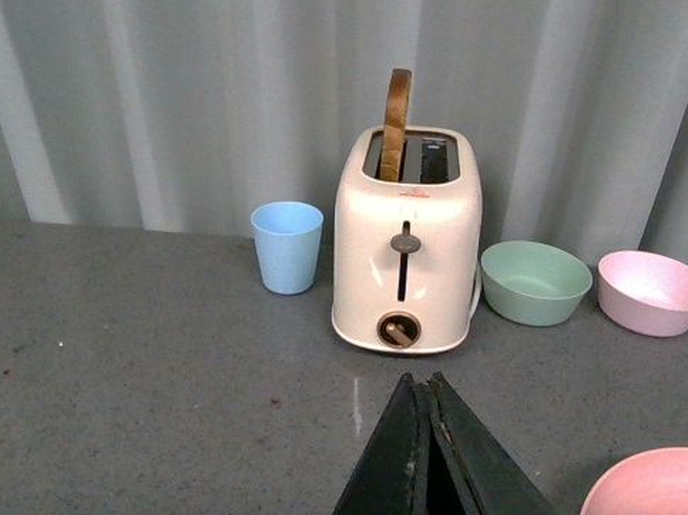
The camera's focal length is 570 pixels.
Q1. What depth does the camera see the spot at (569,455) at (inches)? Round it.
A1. 17 inches.

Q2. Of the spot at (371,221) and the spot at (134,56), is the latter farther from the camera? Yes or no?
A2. Yes.

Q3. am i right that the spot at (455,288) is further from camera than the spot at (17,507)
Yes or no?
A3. Yes.

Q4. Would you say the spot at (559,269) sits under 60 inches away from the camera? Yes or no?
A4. Yes.

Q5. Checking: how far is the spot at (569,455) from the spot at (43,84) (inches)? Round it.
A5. 27 inches.

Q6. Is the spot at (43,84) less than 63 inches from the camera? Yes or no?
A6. Yes.

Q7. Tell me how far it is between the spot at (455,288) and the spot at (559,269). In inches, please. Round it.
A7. 9 inches.

